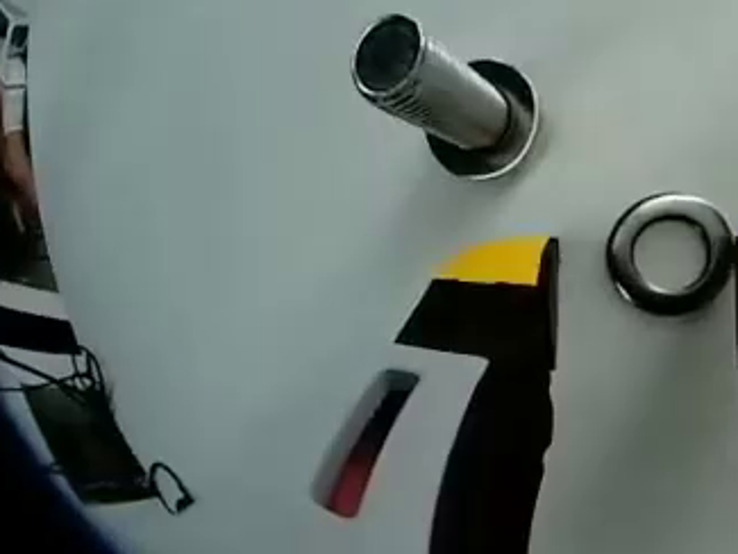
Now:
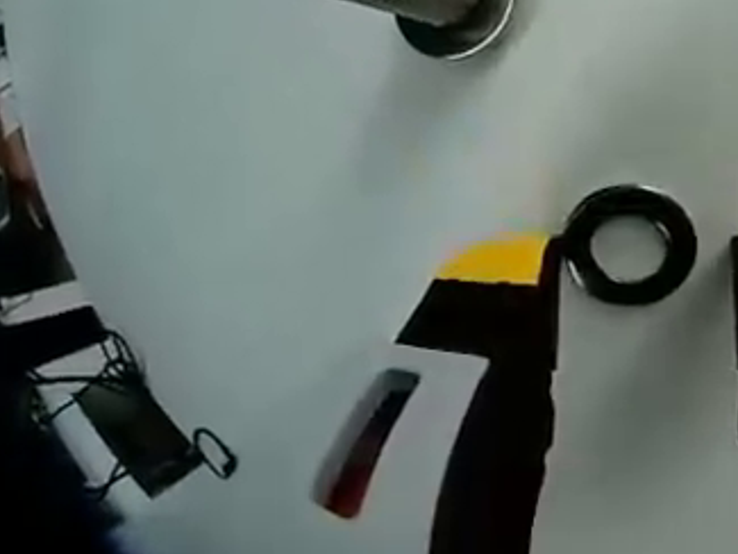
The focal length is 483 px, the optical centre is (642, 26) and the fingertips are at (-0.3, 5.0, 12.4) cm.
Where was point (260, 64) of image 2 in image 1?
[287, 147]
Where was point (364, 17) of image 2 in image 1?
[399, 126]
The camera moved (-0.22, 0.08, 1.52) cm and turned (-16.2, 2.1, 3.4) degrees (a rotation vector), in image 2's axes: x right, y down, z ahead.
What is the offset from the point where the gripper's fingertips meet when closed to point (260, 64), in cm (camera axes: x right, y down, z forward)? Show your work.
Same point in image 1: (287, 147)
Lens distortion: too large to triangulate
Estimated depth: about 13.0 cm
Right of the camera: about -13.5 cm
Down from the camera: about 1.3 cm
From the fingertips = (right, down, depth) - fingertips = (-13.5, 1.3, 13.0) - (-0.3, 5.0, 12.4) = (-13.2, -3.7, 0.6) cm
Between the fingers? no
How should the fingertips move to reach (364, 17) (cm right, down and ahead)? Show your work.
Same point in image 1: (399, 126)
Lens distortion: too large to triangulate
Estimated depth: about 13.1 cm
Right of the camera: about -8.6 cm
Down from the camera: about -0.3 cm
From the fingertips = (right, down, depth) - fingertips = (-8.6, -0.3, 13.1) - (-0.3, 5.0, 12.4) = (-8.3, -5.3, 0.7) cm
Between the fingers? no
